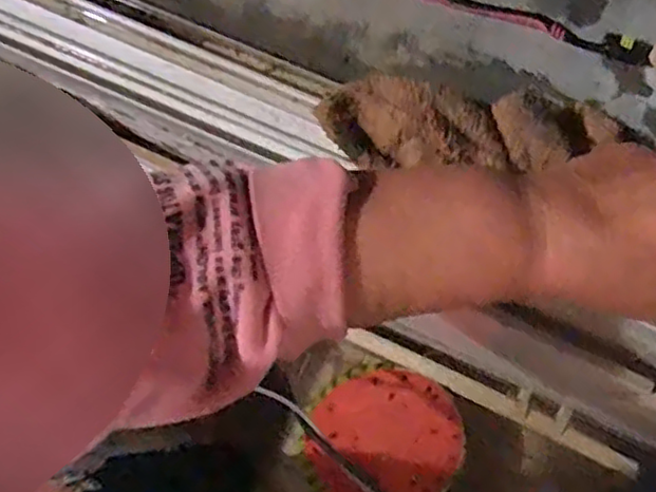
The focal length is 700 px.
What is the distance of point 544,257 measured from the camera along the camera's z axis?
30.1 cm

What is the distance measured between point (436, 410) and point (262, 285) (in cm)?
85.1

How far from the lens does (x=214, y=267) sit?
286mm

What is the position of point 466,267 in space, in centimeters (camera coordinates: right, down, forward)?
(6.1, 0.9, 29.9)

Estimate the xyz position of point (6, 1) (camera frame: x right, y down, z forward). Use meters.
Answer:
(-0.206, -0.160, 0.482)

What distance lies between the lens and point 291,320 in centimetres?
29.5

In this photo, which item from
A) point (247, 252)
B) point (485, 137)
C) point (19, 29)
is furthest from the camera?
point (19, 29)

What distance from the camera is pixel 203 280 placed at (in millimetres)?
285

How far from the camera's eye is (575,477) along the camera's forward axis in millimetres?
1119

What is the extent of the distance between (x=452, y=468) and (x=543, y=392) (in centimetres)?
19.6

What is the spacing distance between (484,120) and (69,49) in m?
0.266

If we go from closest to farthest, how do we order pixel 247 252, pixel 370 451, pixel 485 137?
pixel 247 252 → pixel 485 137 → pixel 370 451

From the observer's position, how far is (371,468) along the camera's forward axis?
1.108 metres

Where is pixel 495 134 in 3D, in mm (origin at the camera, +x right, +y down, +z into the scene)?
(99, -66, 399)

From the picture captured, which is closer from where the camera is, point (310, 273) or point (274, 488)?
point (310, 273)

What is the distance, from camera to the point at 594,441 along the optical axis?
98.1 centimetres

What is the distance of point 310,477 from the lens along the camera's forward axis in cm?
111.6

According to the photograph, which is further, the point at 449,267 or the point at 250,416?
the point at 250,416

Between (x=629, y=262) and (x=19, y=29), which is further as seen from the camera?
(x=19, y=29)

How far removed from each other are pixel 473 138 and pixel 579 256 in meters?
0.115

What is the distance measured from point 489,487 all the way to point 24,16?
1.019 metres

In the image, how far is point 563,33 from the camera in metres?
0.445

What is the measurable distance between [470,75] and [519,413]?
69.0 centimetres
